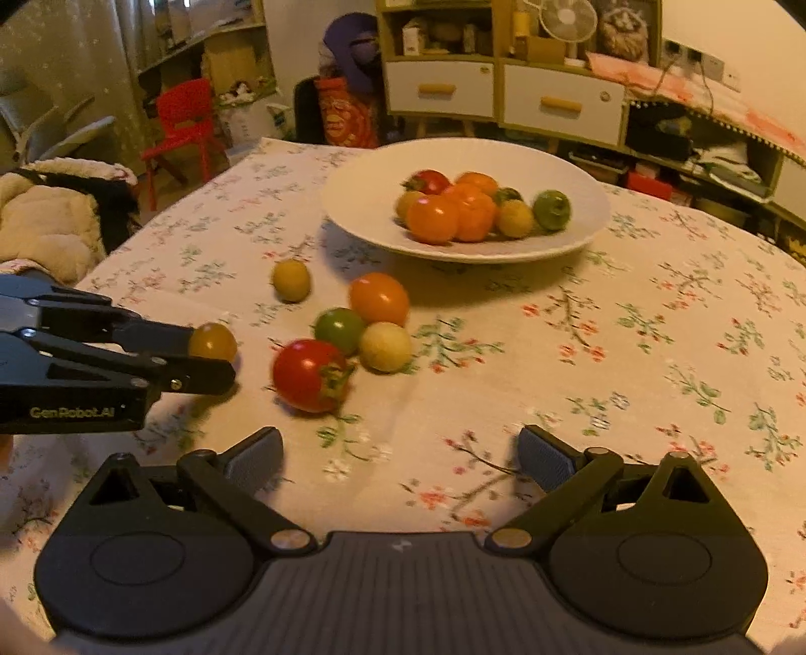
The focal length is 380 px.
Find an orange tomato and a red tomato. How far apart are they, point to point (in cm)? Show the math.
Orange tomato: at (379, 299), depth ≈ 19.7 cm
Red tomato: at (312, 374), depth ≈ 16.1 cm
Gap in the image plane ≈ 4.6 cm
Depth gap = 19.7 − 16.1 = 3.6 cm
Distance = √(gap in the image plane² + depth gap²) = √(4.6² + 3.6²) = 5.8 cm
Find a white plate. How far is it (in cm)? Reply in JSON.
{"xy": [362, 192], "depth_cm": 27.6}
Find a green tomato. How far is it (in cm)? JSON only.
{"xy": [337, 326], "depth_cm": 18.9}
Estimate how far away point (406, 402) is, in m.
0.18
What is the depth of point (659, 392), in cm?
16.0
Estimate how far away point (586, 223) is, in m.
0.21
